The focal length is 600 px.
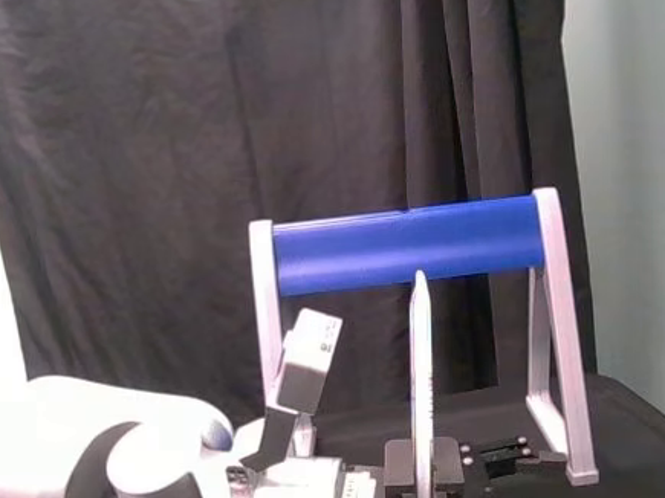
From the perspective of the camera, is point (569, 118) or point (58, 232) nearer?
point (569, 118)

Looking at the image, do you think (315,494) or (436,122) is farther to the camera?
(436,122)

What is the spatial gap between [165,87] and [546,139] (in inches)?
32.97

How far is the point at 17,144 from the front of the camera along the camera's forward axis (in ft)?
4.819

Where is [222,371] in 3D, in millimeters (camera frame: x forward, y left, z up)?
(1420, 251, -284)

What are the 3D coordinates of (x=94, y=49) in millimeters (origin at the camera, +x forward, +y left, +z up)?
(1361, 522, 440)

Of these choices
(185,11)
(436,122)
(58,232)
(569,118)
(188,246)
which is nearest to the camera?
(569,118)

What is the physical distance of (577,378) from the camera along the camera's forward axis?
1.829 feet

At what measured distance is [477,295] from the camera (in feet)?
3.628

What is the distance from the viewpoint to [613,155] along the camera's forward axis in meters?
1.181

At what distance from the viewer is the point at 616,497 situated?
531 millimetres

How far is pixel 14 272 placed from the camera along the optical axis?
1531 mm

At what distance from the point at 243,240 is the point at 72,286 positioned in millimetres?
470

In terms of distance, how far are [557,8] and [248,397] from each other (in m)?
1.034

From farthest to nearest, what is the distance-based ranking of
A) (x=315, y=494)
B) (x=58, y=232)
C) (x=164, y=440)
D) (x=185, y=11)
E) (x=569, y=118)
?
(x=58, y=232) > (x=185, y=11) > (x=569, y=118) > (x=164, y=440) > (x=315, y=494)

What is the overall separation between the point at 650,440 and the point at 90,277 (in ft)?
4.145

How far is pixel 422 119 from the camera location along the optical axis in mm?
1057

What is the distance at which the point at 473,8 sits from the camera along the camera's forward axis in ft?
2.870

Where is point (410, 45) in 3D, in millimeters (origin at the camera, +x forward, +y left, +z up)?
(1047, -138, 360)

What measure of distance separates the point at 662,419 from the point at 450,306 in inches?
19.12

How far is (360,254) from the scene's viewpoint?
0.579 meters

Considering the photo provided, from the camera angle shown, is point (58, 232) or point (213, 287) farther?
point (58, 232)

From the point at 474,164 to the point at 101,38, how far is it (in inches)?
34.76
